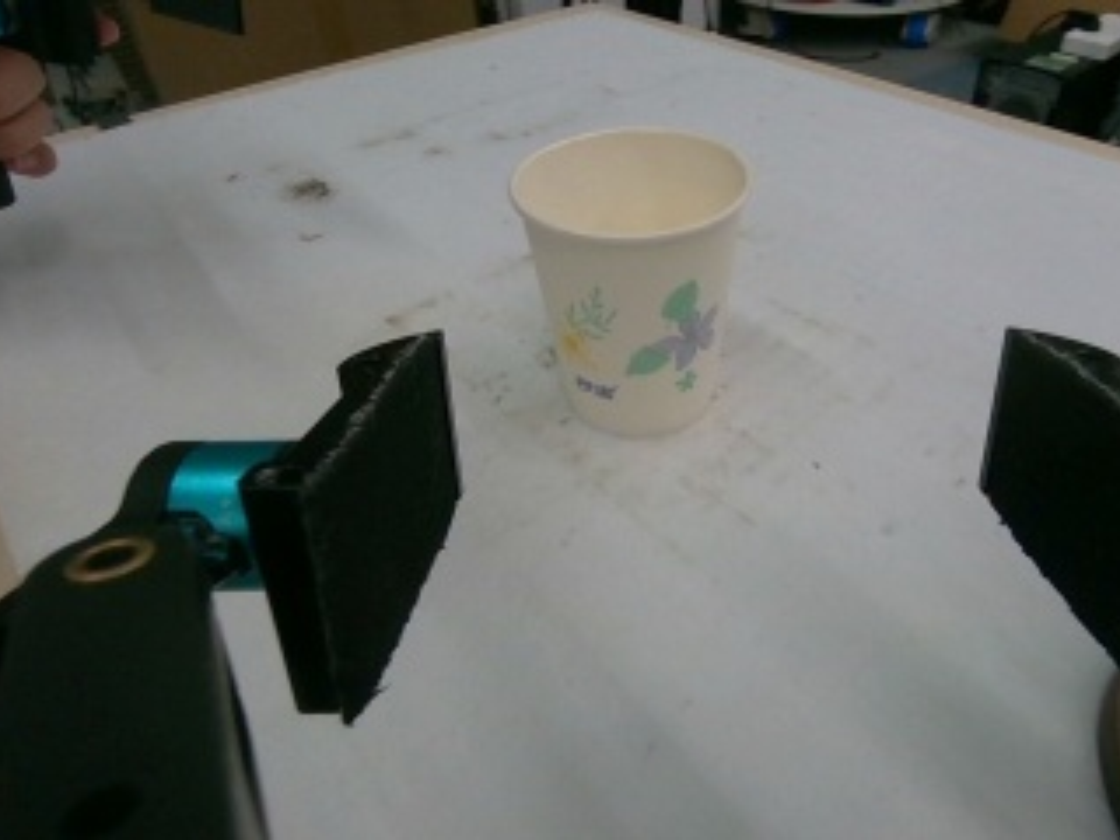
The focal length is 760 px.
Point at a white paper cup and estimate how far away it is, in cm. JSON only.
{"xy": [628, 197], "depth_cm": 25.2}
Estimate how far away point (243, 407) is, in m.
0.271
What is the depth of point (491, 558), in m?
0.219
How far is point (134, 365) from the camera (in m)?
0.292
